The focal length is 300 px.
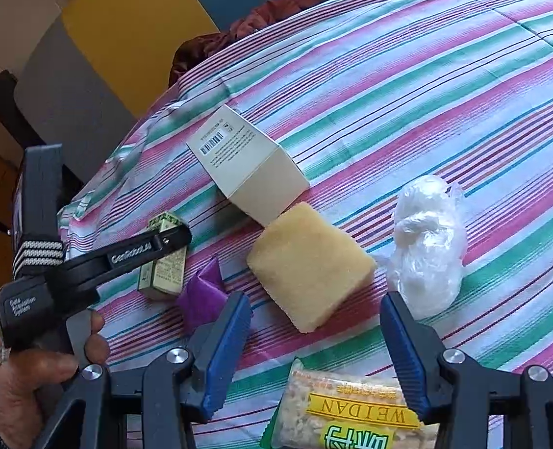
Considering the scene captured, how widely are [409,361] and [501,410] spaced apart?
34mm

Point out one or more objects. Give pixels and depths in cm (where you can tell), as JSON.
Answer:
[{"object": "striped cloth", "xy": [493, 80], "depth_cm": 18.3}, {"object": "rumpled dark red garment", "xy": [267, 16]}]

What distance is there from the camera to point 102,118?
834mm

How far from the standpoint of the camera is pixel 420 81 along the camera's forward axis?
0.22 m

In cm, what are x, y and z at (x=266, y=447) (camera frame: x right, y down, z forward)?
(-1.0, 13.0, 14.1)

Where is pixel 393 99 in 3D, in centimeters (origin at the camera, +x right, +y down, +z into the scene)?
(9.7, -10.7, 22.6)

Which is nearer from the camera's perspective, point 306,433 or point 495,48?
point 306,433

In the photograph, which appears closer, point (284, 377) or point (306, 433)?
point (306, 433)

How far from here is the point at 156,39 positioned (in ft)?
2.27

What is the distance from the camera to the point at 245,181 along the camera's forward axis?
194 mm

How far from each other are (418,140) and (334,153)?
6.7 centimetres

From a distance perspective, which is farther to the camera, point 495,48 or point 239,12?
point 239,12

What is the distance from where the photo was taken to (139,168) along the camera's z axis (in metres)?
0.35

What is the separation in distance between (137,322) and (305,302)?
193 millimetres

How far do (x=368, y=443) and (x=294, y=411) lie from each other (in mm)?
45

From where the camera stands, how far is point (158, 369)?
7.0 centimetres

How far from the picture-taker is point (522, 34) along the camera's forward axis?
0.18m

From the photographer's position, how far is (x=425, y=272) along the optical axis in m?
0.13
